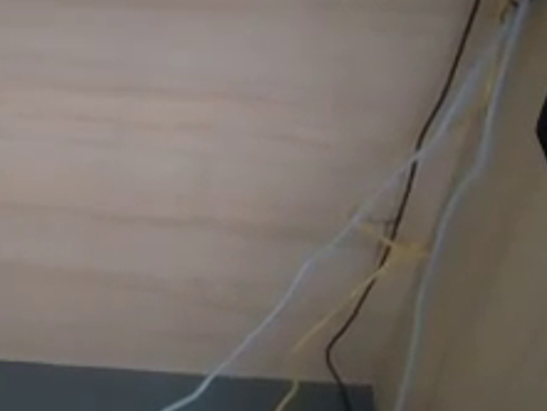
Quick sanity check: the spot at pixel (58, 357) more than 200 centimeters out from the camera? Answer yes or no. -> no
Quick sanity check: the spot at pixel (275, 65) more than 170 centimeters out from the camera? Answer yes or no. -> no
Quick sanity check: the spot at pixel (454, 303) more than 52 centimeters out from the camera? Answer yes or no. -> yes
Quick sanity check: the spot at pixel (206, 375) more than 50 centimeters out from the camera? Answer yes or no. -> yes
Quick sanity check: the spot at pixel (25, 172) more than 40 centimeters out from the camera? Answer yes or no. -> yes
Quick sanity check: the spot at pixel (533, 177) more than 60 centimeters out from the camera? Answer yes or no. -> yes
